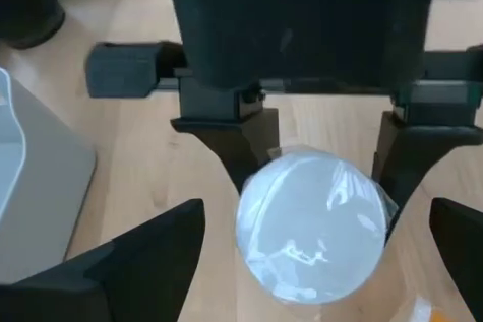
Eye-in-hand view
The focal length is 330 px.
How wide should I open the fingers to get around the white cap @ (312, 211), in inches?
1.7 in.
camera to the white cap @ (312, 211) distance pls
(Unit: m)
0.098 m.
